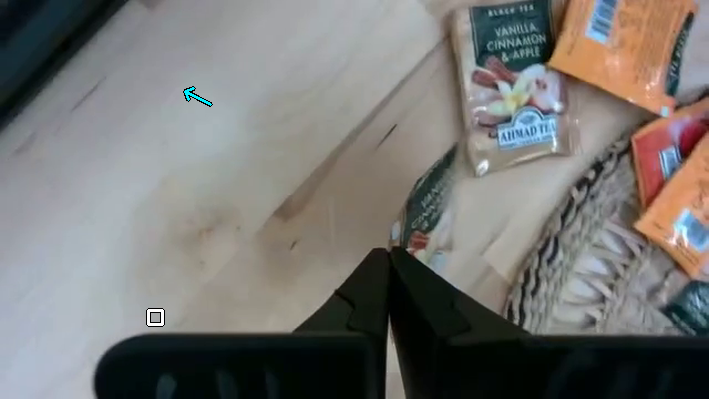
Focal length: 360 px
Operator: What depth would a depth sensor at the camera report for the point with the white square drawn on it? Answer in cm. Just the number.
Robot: 15.6
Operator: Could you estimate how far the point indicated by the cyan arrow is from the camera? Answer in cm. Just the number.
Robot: 14.1
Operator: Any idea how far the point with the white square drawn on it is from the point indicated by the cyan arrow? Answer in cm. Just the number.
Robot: 9.8
